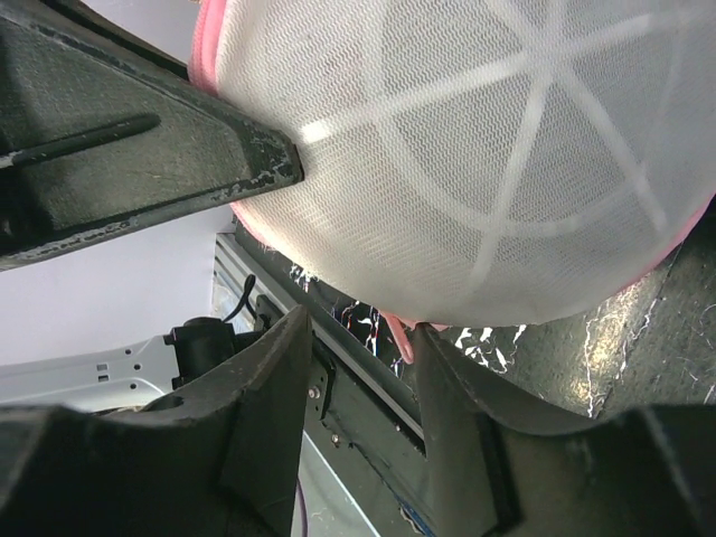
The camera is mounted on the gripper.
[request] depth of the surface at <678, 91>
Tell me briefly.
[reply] The range from the camera to the surface at <678, 91> is 10.8 cm.
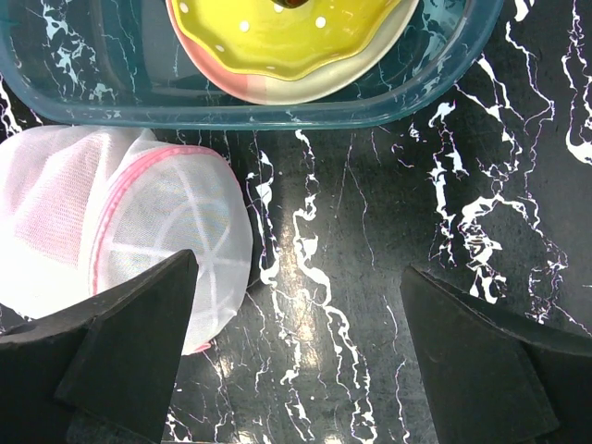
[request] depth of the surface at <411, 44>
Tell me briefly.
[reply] The range from the camera to the surface at <411, 44> is 26.7 cm.
